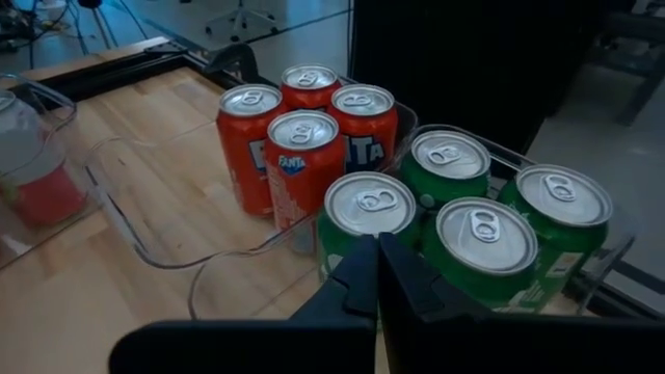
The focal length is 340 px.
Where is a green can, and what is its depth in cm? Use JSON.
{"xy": [479, 238], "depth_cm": 18.8}
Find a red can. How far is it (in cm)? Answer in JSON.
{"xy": [250, 103], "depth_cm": 29.5}
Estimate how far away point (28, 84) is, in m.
0.536
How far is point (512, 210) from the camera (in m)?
0.203
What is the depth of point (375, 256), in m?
0.085
